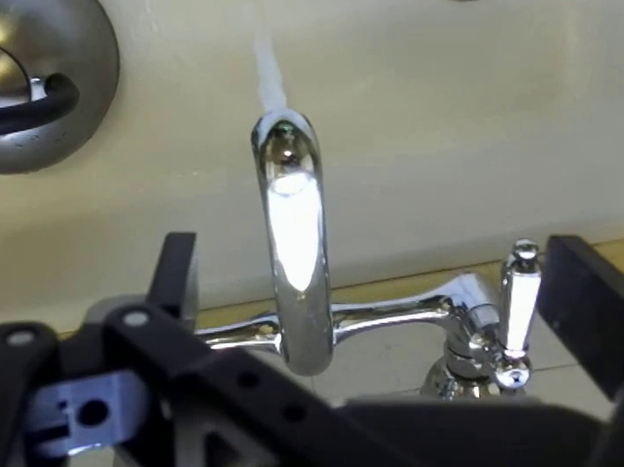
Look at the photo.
Width-wise, the spout at pixel (285,142) comes in at 2.5 cm.
From the look of it, the spout at pixel (285,142) is 26.6 cm from the camera.
